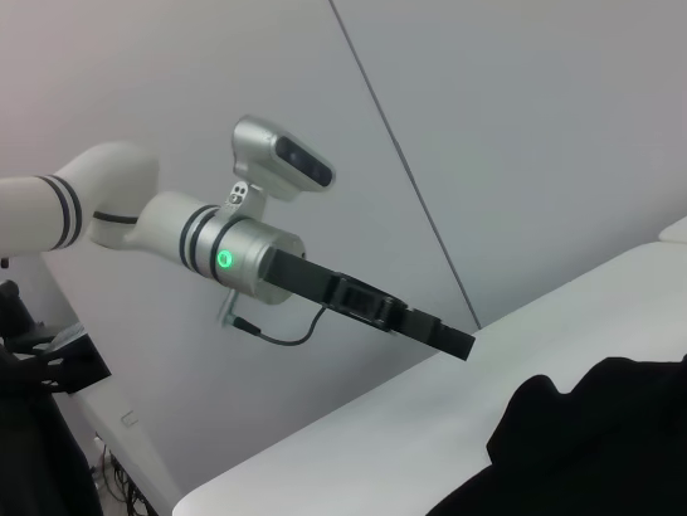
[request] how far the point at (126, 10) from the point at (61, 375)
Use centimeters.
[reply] 113.6 centimeters
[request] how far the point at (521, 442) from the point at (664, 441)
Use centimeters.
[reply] 10.9 centimeters
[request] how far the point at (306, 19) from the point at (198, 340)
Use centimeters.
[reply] 36.9 centimeters
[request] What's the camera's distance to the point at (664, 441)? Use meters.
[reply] 0.467 meters
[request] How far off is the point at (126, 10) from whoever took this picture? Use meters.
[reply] 0.793 meters
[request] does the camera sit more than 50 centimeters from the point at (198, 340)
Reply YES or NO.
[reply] YES
